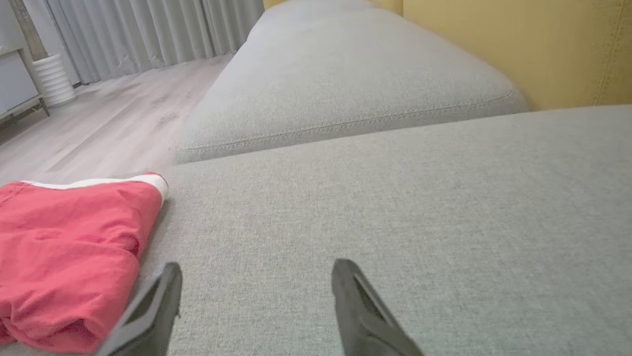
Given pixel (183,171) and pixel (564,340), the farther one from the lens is pixel (183,171).
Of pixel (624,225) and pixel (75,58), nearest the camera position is pixel (624,225).
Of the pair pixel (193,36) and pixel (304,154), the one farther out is pixel (193,36).
